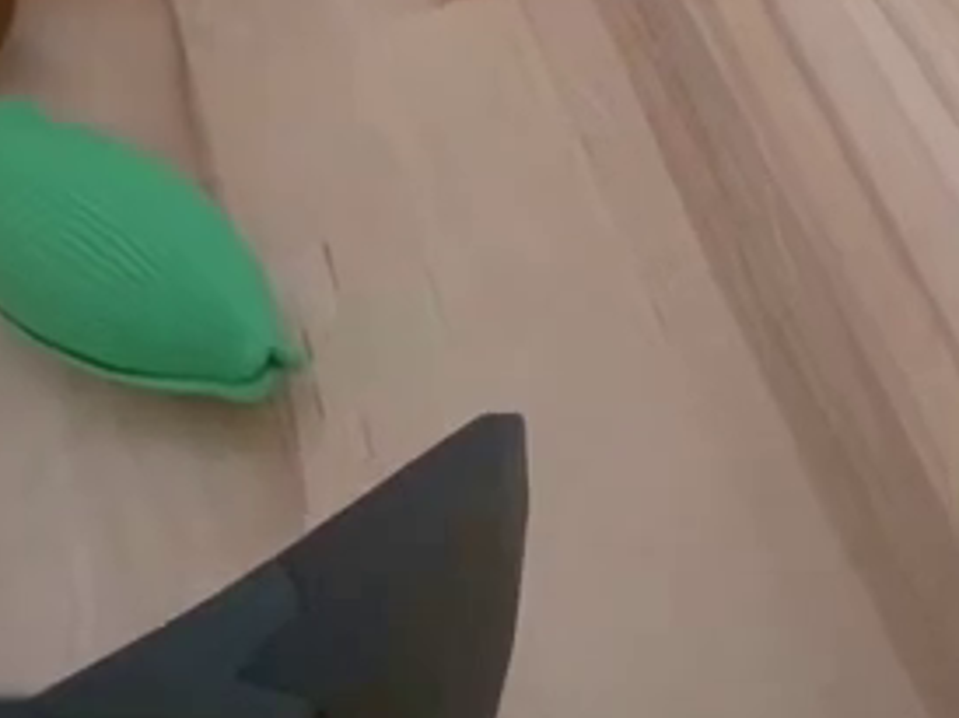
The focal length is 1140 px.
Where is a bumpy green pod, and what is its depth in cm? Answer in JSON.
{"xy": [103, 253], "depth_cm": 23.8}
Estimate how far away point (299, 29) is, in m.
0.319
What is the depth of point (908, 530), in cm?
26.5
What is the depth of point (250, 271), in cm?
24.9
